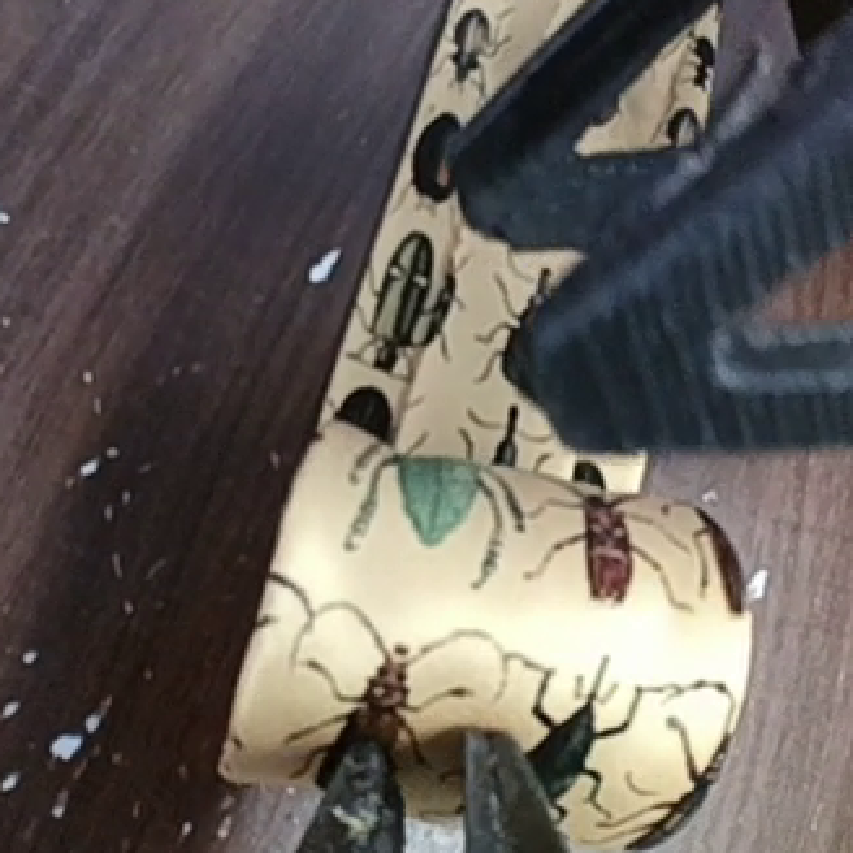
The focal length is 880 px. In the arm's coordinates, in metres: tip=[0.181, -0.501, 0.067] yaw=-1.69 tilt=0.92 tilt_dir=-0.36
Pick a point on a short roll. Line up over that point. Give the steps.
Short roll: pixel (482, 635)
Going straight down, the gripper lands at: (435, 771)
Offset right in the image ≈ 0.000 m
Offset up in the image ≈ 0.015 m
Image right, in the arm's axes = (cos(yaw), sin(yaw)) = (cos(-1.69), sin(-1.69)) = (-0.119, -0.993)
Image up, in the arm's axes = (-sin(yaw), cos(yaw)) = (0.993, -0.119)
Move = offset right × image right + offset up × image up = 0.000 × (-0.119, -0.993) + 0.015 × (0.993, -0.119) = (0.015, -0.002) m
Goal = tip + move = (0.181, -0.501) + (0.015, -0.002) = (0.196, -0.503) m
Distance to move = √(0.015² + (-0.002)²) = 0.015 m
Lined up already (within 0.02 m)? 0.015 < 0.02, so yes
